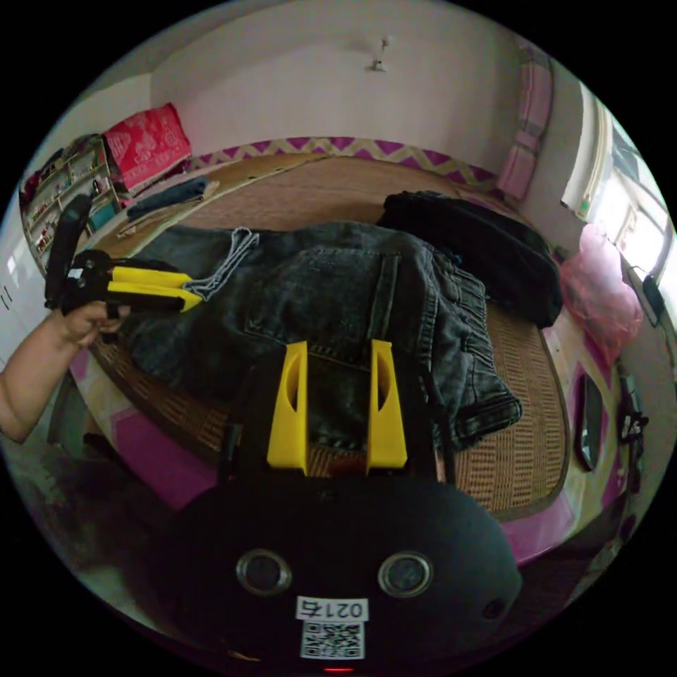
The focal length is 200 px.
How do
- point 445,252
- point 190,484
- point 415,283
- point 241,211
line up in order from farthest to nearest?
point 241,211
point 445,252
point 415,283
point 190,484

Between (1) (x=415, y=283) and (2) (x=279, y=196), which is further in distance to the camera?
(2) (x=279, y=196)

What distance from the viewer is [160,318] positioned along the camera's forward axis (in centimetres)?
21.1

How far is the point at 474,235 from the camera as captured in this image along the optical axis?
263mm

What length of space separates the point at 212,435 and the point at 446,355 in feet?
0.779

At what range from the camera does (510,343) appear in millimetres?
247

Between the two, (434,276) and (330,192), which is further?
(330,192)

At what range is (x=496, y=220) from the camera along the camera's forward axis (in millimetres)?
250

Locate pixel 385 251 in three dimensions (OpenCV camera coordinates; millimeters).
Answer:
(60, -124, 251)

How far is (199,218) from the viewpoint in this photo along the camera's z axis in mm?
425

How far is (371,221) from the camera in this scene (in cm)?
40.8

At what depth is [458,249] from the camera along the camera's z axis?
0.941 feet

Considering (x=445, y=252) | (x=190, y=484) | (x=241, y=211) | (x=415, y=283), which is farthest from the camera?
(x=241, y=211)

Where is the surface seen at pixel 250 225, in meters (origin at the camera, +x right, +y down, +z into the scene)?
(-0.203, -0.266, 0.380)

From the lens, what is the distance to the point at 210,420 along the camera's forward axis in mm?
168

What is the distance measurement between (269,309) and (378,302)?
11.7cm

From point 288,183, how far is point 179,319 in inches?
27.34

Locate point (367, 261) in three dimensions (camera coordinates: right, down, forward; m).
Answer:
(0.033, -0.103, 0.239)

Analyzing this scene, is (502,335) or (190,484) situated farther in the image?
(502,335)

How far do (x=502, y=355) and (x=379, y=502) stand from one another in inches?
11.56

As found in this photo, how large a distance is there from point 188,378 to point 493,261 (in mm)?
461

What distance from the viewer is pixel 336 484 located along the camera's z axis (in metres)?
0.049

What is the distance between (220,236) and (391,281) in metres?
0.365
